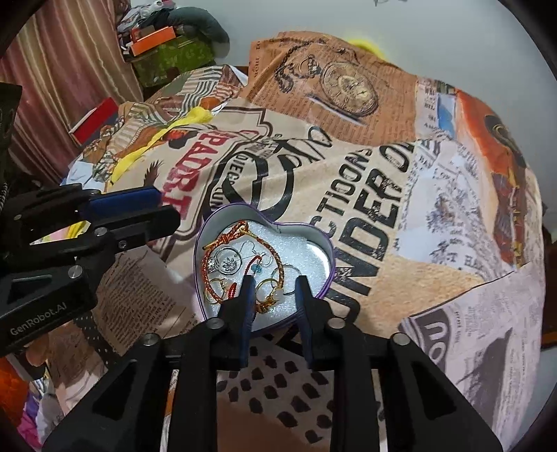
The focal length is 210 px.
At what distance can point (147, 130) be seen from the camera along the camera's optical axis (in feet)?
1.89

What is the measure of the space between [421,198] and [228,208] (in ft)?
0.62

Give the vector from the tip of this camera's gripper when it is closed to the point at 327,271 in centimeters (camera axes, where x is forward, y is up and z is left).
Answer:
(1.0, 0.9, -3.6)

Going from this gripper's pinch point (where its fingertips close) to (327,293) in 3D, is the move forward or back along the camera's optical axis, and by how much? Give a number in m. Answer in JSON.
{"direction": "forward", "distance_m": 0.028}

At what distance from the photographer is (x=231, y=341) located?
71mm

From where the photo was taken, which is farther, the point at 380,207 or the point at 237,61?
the point at 237,61

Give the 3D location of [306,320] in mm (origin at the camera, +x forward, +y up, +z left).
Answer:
(83, -37, -14)

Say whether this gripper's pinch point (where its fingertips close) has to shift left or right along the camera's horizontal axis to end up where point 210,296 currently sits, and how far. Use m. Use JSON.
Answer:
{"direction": "left", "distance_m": 0.044}

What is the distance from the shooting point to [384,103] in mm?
347

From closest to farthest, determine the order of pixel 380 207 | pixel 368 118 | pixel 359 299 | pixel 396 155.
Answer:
1. pixel 359 299
2. pixel 380 207
3. pixel 396 155
4. pixel 368 118

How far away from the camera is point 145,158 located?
23.4 centimetres

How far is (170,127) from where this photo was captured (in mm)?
376

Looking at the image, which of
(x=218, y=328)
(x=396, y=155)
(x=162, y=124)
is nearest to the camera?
(x=218, y=328)

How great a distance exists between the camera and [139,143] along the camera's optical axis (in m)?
0.55

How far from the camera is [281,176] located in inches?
7.68

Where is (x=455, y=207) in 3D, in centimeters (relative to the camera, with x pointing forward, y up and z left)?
(16.2, 2.3, -19.2)

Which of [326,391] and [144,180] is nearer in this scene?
[326,391]

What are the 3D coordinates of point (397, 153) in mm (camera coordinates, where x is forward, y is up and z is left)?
(204, 87, -144)

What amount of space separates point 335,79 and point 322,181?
0.30 meters

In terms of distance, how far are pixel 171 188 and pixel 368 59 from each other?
0.54 metres

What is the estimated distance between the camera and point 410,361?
51 millimetres

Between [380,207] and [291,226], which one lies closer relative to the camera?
[291,226]

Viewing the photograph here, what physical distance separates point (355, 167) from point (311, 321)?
16.7cm

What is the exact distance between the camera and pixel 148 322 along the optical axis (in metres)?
0.15

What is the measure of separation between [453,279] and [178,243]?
246mm

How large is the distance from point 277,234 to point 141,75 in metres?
1.73

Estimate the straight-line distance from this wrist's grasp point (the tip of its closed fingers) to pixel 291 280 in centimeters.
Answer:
1.9
